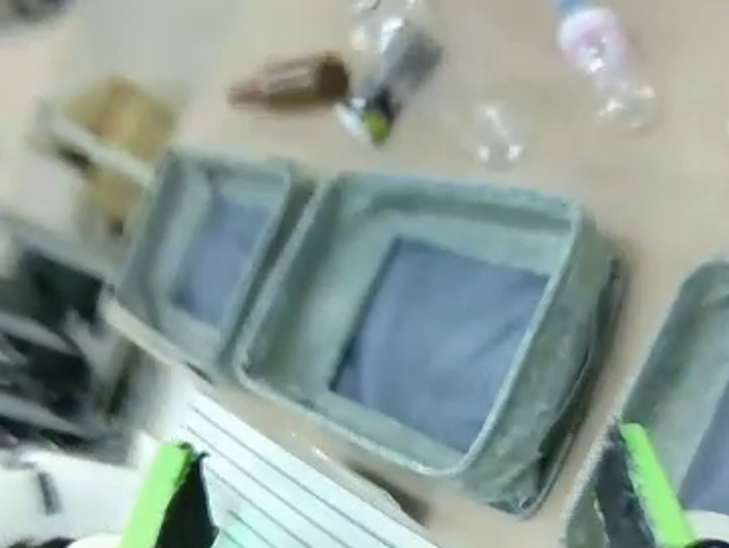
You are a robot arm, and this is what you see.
Does the surface at (x=3, y=23) or the dark can seen at (x=387, y=87) sit farther from the camera?
A. the surface at (x=3, y=23)
B. the dark can seen at (x=387, y=87)

A.

